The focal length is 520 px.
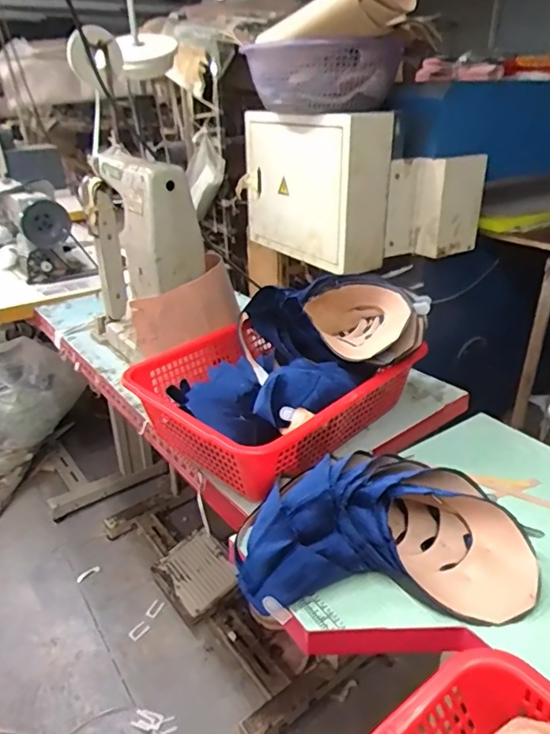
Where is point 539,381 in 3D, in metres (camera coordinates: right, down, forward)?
(1.114, 0.062, 2.207)

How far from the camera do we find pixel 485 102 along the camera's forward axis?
1.398 meters

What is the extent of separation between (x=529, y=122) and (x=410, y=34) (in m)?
0.554

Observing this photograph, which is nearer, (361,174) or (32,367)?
(361,174)

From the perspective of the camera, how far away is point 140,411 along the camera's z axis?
0.939 metres

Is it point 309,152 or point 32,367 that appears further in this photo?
point 32,367

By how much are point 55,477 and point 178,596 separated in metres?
0.719

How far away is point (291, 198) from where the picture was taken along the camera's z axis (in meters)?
1.449

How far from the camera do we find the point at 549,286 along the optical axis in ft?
4.228

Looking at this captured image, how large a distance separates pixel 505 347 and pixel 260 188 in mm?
935

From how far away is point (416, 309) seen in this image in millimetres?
778

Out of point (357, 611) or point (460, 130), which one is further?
point (460, 130)

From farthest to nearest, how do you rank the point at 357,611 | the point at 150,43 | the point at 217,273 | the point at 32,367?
the point at 32,367 > the point at 150,43 > the point at 217,273 > the point at 357,611

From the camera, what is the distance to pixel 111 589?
1.436m

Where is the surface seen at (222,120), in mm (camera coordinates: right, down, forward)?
(-239, -1119, 2380)

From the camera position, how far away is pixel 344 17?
43.60 inches

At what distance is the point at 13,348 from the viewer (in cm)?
164.4

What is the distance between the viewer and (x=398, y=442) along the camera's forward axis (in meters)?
0.820

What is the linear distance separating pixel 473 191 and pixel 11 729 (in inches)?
65.02

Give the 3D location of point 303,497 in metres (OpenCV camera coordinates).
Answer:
(0.032, 0.146, 0.588)

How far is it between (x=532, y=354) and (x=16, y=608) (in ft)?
4.934

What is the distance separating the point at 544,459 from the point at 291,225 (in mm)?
962

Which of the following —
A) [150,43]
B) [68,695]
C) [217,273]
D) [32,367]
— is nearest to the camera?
[217,273]
